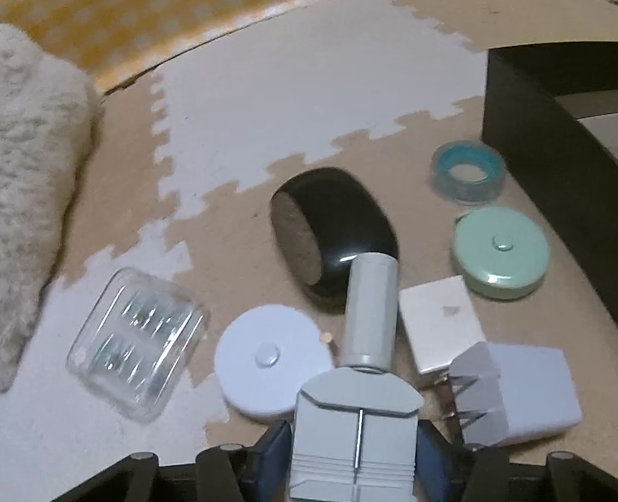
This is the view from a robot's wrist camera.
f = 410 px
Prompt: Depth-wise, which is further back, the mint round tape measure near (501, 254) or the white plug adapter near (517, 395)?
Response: Out of the mint round tape measure near (501, 254) and the white plug adapter near (517, 395), the one further from the camera is the mint round tape measure.

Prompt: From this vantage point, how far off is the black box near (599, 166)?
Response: Looking through the camera, the black box near (599, 166) is about 14 cm away.

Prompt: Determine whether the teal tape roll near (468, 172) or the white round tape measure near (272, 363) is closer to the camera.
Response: Out of the teal tape roll near (468, 172) and the white round tape measure near (272, 363), closest to the camera is the white round tape measure.

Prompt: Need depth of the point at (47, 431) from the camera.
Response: The distance from the camera to the point at (47, 431) comes out to 19 cm.

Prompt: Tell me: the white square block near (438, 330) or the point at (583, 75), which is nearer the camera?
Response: For the white square block near (438, 330) versus the point at (583, 75), closer to the camera is the white square block near (438, 330).

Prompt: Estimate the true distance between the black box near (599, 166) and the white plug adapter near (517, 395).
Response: Between the black box near (599, 166) and the white plug adapter near (517, 395), the distance is 11 cm.

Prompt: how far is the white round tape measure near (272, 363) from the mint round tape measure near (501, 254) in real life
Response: The distance of the mint round tape measure near (501, 254) from the white round tape measure near (272, 363) is about 12 cm.

